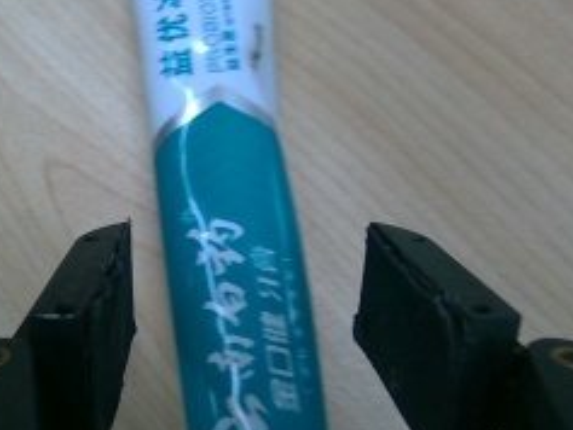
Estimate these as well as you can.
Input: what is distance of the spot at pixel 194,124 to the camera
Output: Roughly 12.9 cm.
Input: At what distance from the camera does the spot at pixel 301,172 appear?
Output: Roughly 15.3 cm.
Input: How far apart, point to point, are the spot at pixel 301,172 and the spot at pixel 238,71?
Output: Roughly 3.4 cm.
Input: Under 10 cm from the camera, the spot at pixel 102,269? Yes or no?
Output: Yes.
